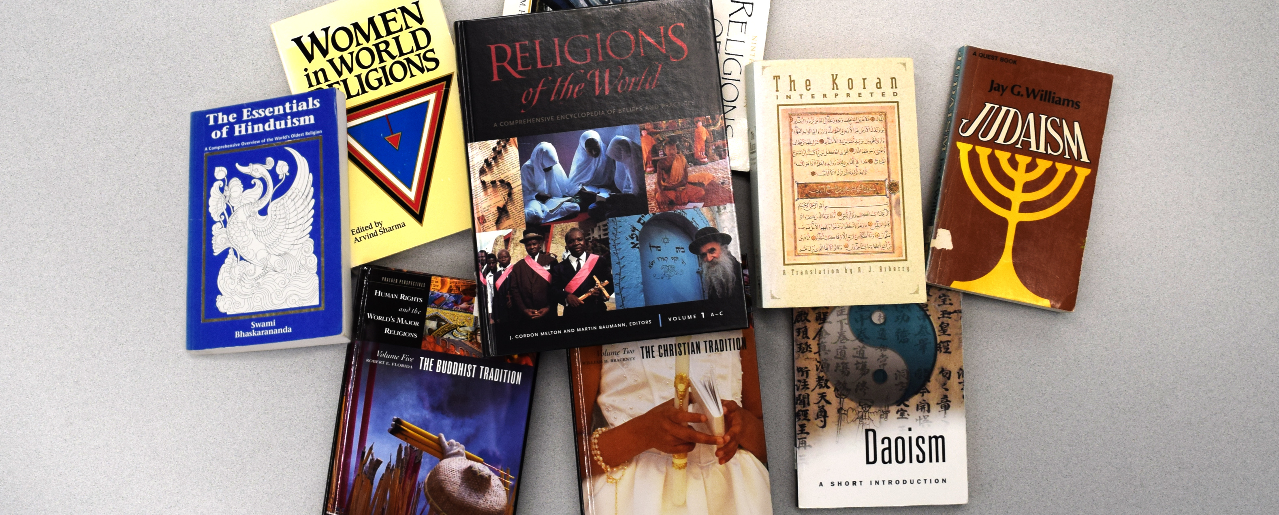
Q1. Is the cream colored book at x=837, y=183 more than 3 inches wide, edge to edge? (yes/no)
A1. Yes

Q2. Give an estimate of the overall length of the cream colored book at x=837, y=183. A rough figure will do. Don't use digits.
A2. Eight inches

